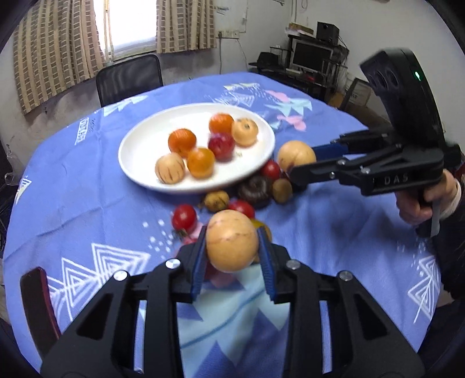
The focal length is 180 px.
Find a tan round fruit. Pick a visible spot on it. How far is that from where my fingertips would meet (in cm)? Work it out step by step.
Where the fingertips would meet: at (232, 231), depth ≈ 13.1 cm
Tan round fruit: at (231, 241), depth ≈ 9.6 cm
Ahead = object depth - fingertip depth = 9.6 - 13.1 = -3.5 cm
Right of the fingertips ≈ 0.0 cm
Down from the fingertips ≈ -0.4 cm
Straight-line distance = √(ahead² + right² + down²) = √((-3.5)² + 0.0² + (-0.4)²) = 3.5 cm
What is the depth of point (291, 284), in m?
0.067
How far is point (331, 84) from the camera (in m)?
1.138
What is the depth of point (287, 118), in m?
0.390
